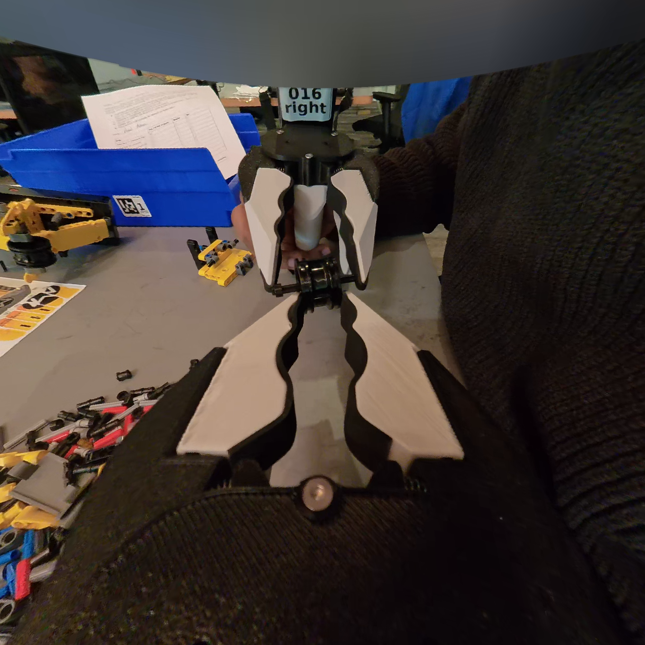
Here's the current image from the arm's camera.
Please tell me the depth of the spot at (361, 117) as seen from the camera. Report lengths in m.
approx. 2.865 m

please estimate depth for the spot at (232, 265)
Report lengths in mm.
approx. 312 mm

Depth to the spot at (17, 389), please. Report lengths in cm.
approx. 21.3 cm

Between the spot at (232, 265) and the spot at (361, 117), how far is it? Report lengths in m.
approx. 3.348 m

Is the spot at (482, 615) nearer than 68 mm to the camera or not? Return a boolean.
true

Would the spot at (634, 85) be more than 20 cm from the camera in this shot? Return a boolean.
false

